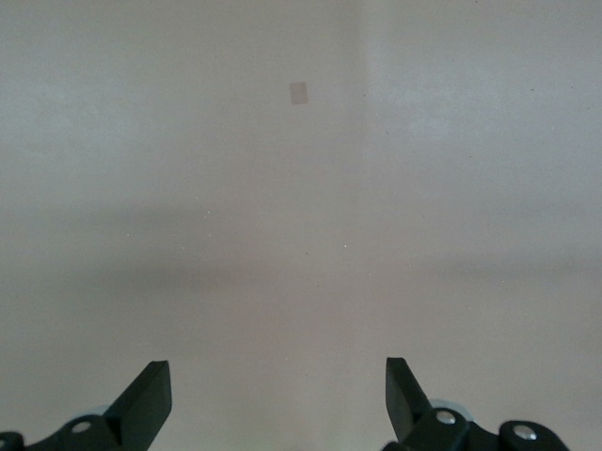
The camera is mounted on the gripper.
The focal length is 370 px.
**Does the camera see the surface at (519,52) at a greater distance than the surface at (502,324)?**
no

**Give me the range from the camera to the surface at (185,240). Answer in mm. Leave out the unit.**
569

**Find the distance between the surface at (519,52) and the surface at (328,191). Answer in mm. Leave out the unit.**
340

